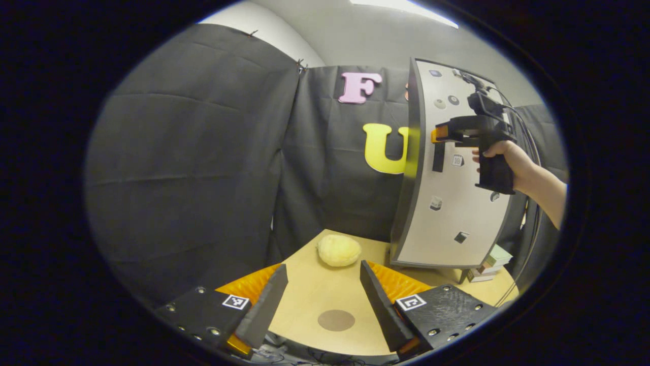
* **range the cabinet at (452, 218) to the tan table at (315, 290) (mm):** 525
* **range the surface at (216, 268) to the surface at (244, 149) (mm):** 823
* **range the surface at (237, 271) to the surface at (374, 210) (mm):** 1001
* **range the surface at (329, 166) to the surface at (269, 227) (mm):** 616
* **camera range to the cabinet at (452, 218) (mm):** 399
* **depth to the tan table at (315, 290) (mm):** 430
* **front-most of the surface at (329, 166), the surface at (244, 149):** surface at (244, 149)
